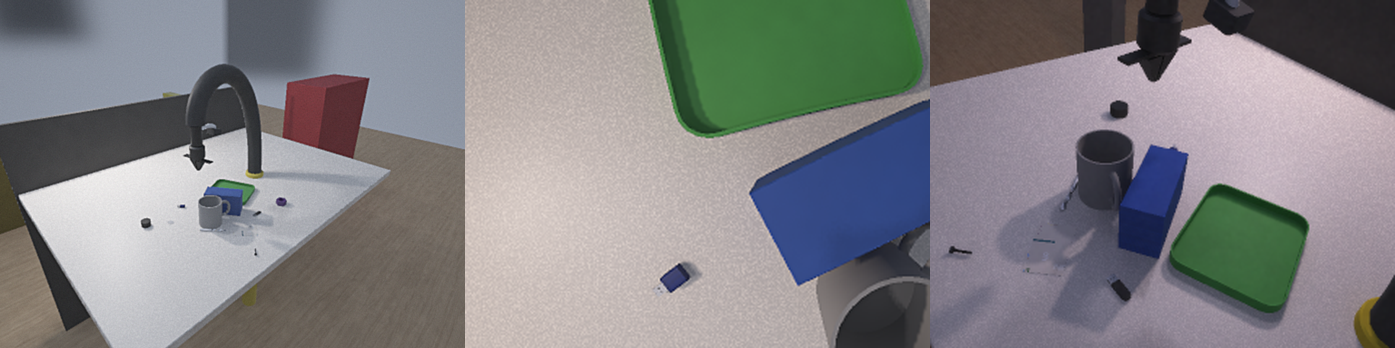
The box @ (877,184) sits 0.192 m from the camera.
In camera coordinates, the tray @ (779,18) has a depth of 0.275 m.
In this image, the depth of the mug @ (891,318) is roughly 0.272 m.
